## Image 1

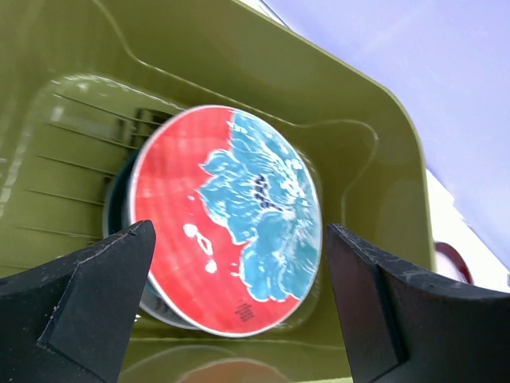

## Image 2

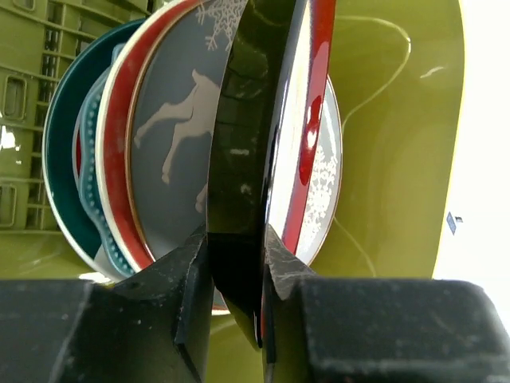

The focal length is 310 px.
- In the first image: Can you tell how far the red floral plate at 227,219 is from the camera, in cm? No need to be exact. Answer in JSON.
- {"value_cm": 29}
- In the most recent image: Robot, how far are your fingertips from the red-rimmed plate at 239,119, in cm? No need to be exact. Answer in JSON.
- {"value_cm": 6}
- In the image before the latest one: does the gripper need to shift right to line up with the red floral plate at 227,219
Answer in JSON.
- {"value": false}
